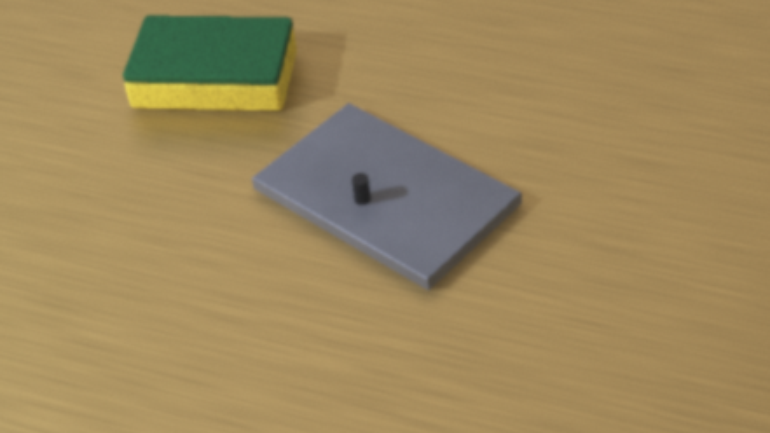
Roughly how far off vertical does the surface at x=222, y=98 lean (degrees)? 0
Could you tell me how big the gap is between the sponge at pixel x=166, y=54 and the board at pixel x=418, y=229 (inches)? 1.2
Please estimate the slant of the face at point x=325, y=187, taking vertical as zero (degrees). 90
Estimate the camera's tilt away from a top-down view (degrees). 45
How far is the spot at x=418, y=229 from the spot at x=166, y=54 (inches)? 7.5
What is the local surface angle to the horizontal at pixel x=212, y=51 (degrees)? 0
